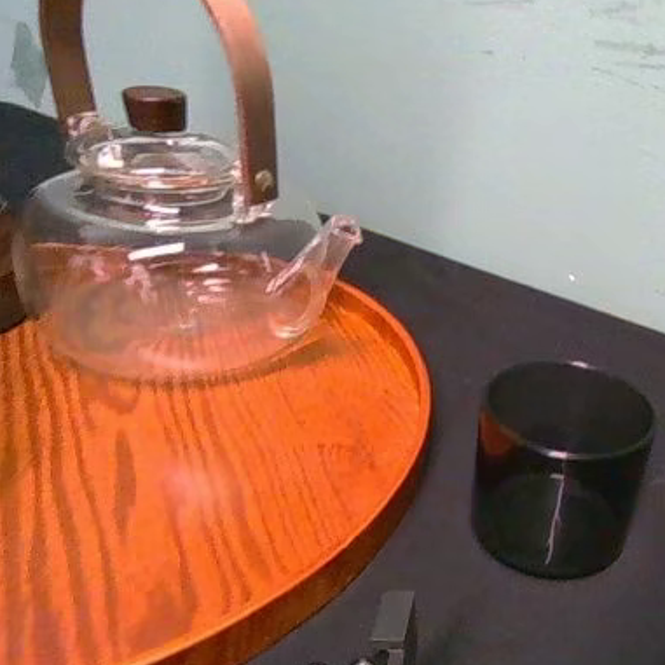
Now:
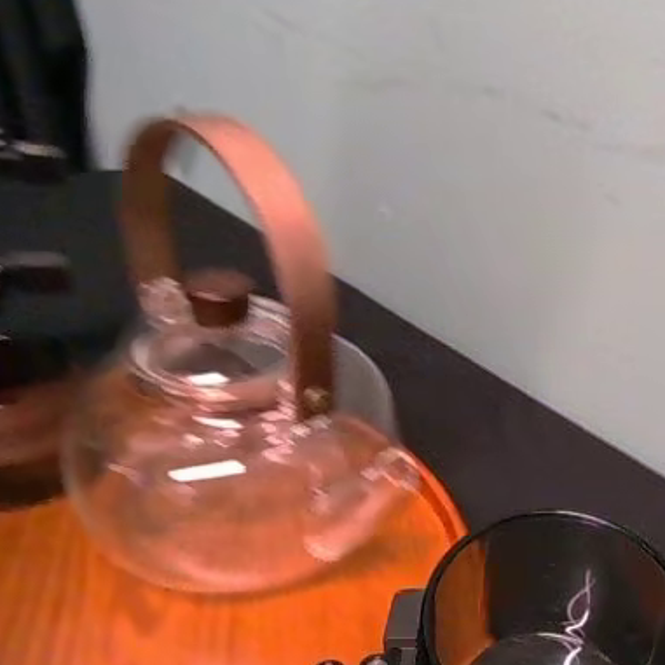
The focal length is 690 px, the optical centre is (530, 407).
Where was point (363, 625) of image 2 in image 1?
[321, 394]
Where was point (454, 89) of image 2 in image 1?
out of view
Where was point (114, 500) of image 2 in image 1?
[73, 295]
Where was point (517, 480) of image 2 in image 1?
[432, 304]
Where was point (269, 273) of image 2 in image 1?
hidden
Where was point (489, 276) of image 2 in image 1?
[380, 147]
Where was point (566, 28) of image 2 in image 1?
out of view
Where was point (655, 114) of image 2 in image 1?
out of view
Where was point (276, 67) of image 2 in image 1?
out of view
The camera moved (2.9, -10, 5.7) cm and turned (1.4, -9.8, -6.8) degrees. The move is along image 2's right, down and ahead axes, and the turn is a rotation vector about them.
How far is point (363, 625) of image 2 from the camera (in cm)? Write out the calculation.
Same point in image 1: (321, 394)
Lens distortion: small
Without the rotation = (321, 394) rotated by (-1.4, 9.8, 6.8) degrees = (446, 394)
Shift in y = 394 - 625 = -231 px
Pixels from centre = 394 - 407 = -13 px
Depth = (focal length * move down - pixels from centre * move ahead) / shift = (690 * (-10) - (-13) * 5.7) / (-231) = (-6900 - (-74.1)) / (-231) = -6825.9 / (-231) = 29.5 cm
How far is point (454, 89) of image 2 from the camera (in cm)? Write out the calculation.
Same point in image 1: out of view, so can't triangulate
Depth by eye ≈ 44.6 cm
